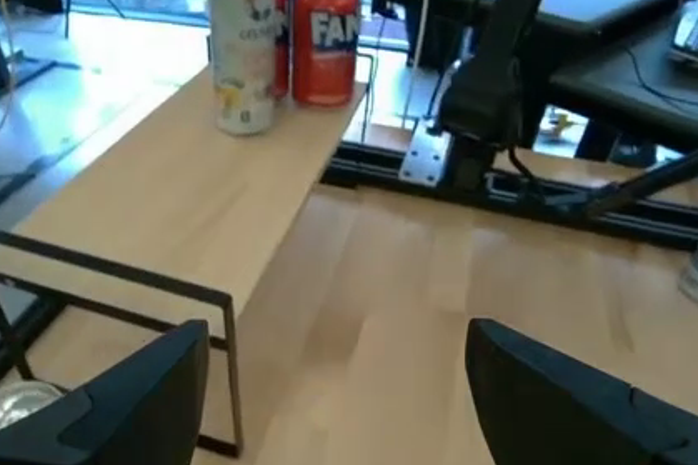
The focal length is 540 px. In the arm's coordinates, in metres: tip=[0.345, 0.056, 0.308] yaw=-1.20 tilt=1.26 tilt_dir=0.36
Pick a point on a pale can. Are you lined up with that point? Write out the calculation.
Pale can: at (242, 39)
Spot straight below the gripper: below the image
Gap right in the image ≈ -0.045 m
Gap up in the image ≈ 0.397 m
Image right, in the arm's axes = (cos(yaw), sin(yaw)) = (cos(-1.20), sin(-1.20)) = (0.362, -0.932)
Image up, in the arm's axes = (-sin(yaw), cos(yaw)) = (0.932, 0.362)
Move = gap right * image right + gap up * image up = -0.045 * (0.362, -0.932) + 0.397 * (0.932, 0.362) = (0.354, 0.186) m
New position = tip + move = (0.345, 0.056) + (0.354, 0.186) = (0.699, 0.242) m
Distance to move = sqrt(0.354^2 + 0.186^2) = 0.400 m
Lined up (within 0.02 m)? 0.400 >= 0.02, so no
